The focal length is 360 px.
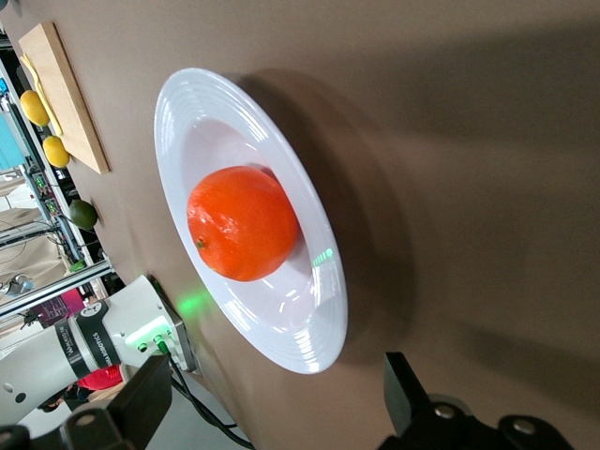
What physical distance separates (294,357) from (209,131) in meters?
0.17

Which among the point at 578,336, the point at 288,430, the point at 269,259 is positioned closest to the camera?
the point at 578,336

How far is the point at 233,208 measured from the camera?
0.688 ft

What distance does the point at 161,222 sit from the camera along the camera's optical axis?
514 mm

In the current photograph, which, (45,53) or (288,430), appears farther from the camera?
(45,53)

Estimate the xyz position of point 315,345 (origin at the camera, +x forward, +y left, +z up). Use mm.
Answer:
(228, -8, -75)

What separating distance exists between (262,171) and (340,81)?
8.0 cm

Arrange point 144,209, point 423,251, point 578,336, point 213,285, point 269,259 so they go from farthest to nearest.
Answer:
point 144,209
point 213,285
point 269,259
point 423,251
point 578,336

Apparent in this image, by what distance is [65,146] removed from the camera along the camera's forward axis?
0.84 metres

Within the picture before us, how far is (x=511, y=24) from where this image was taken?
0.11 metres

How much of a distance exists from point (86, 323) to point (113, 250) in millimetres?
441

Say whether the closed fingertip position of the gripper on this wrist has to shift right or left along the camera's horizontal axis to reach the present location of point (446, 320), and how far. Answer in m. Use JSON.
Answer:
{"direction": "right", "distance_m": 0.082}

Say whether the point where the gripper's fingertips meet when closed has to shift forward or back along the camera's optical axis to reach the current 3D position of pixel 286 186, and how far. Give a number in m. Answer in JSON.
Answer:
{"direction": "forward", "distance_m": 0.020}

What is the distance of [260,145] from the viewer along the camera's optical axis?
188 millimetres

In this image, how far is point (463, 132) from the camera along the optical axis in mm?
137

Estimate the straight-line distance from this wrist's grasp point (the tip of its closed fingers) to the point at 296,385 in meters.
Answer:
0.22

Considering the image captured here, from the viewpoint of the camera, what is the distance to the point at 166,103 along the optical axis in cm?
24.9

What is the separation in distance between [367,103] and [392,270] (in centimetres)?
8.7

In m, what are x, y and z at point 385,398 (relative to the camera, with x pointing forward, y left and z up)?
(0.147, -0.034, -0.070)

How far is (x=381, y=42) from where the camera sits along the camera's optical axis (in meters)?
0.15

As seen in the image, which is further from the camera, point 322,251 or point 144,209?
point 144,209

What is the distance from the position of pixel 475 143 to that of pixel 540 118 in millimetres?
23

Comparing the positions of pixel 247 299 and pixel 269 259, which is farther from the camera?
pixel 247 299

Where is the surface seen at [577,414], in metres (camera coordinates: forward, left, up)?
(0.145, -0.111, -0.076)

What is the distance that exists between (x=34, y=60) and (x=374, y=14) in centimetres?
82.0

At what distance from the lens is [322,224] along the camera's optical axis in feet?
0.56

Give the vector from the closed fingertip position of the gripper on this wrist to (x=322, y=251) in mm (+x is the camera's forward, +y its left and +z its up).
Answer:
(18, -21, 47)
